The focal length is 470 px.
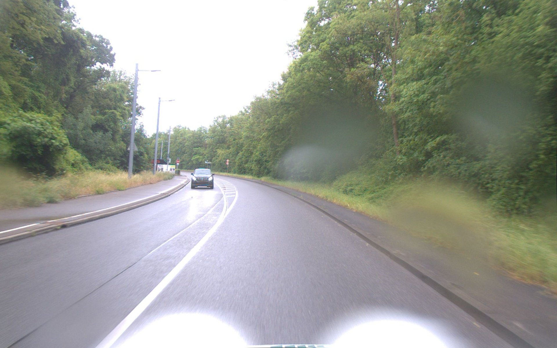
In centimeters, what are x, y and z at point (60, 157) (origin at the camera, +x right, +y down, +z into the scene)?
(-1033, -62, 2173)

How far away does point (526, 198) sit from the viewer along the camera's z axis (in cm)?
1266

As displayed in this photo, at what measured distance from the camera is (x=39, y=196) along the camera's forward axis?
16193 millimetres

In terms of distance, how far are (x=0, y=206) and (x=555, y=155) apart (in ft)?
56.5

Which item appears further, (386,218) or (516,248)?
(386,218)

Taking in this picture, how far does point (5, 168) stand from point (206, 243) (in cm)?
1388

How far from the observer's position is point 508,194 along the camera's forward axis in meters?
13.5

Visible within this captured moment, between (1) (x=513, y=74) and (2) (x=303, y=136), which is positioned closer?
(1) (x=513, y=74)

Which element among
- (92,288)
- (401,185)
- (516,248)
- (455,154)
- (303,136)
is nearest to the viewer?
(92,288)

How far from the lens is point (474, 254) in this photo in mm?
8399

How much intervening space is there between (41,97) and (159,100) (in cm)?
1979

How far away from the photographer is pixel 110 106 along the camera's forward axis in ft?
164

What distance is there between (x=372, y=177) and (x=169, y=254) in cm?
1764

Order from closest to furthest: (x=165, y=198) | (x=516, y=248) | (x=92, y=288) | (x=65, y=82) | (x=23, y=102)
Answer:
1. (x=92, y=288)
2. (x=516, y=248)
3. (x=165, y=198)
4. (x=23, y=102)
5. (x=65, y=82)

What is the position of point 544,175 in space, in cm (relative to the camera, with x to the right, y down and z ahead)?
(719, 10, 1287)

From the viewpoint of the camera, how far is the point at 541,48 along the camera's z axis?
11756 mm

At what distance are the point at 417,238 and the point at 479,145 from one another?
31.7 ft

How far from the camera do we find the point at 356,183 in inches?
1042

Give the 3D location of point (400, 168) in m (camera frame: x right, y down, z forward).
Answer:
(5.82, -0.11, 23.28)

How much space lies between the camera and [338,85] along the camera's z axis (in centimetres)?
3610

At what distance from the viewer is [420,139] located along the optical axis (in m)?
22.9

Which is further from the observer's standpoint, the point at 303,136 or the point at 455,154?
the point at 303,136

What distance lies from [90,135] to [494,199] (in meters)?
39.2
